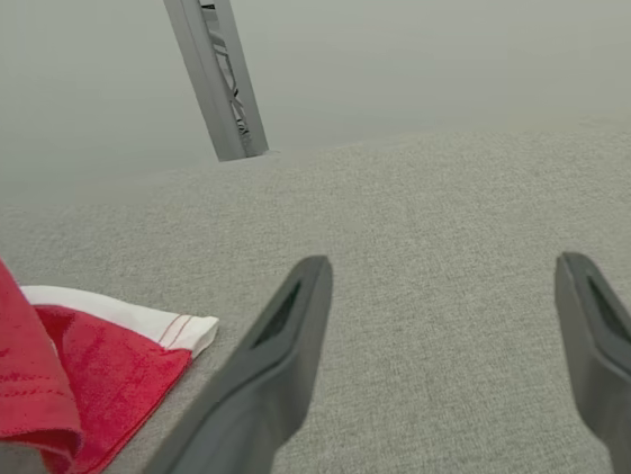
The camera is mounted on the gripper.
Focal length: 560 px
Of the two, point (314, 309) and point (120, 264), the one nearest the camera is point (314, 309).
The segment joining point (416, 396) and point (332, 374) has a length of 0.037 m.
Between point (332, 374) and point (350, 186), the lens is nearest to point (332, 374).
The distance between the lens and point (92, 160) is 0.761 m.
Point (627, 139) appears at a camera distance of 0.378 m.
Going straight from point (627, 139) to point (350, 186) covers 0.212 m.
